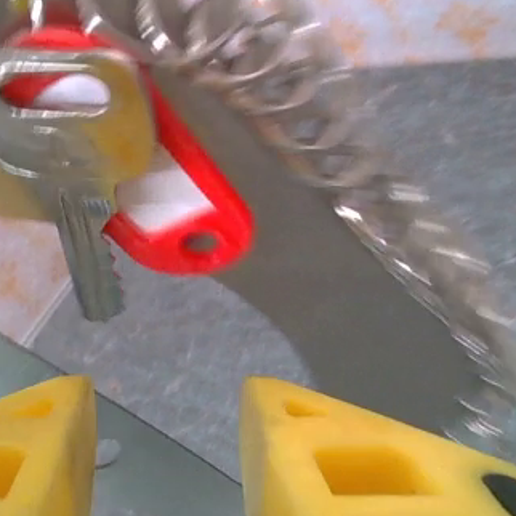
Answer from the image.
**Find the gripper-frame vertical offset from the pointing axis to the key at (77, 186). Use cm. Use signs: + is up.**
2.6

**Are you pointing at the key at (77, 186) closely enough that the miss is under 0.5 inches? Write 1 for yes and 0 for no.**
0

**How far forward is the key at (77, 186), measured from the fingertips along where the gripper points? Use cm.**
2.1

